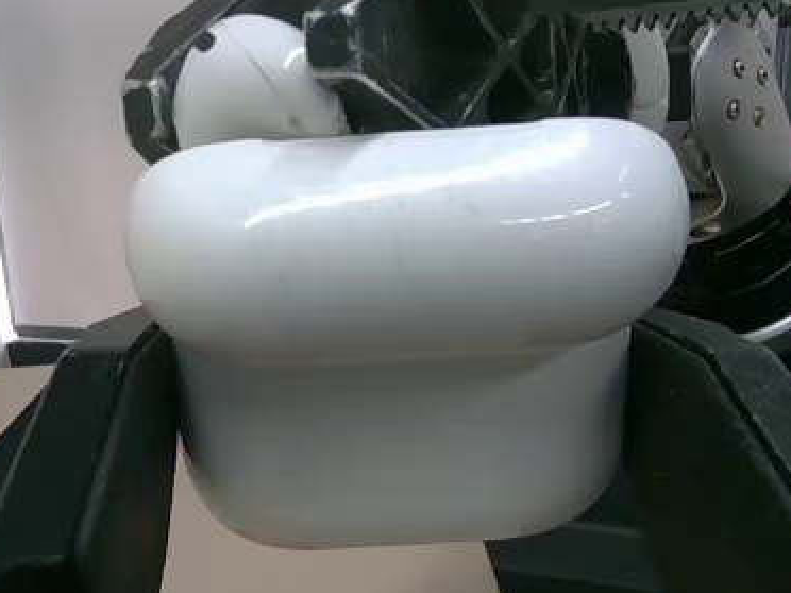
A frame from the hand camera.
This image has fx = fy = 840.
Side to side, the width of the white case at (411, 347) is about 4.4cm.
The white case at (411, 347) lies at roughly 7.6cm from the camera.
